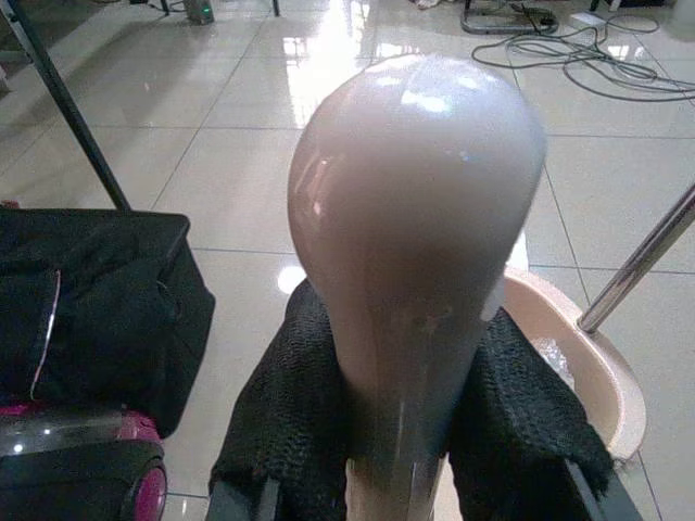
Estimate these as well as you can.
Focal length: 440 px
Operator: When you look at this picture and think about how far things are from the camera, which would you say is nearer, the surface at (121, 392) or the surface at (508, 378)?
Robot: The surface at (508, 378).
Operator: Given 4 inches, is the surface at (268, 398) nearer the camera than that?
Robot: Yep.
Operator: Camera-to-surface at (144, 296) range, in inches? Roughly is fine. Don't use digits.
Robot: Twenty-four inches.
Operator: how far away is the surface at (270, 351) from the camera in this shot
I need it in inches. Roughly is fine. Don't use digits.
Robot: Three inches.
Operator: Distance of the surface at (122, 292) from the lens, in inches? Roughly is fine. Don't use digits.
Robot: Twenty-three inches.
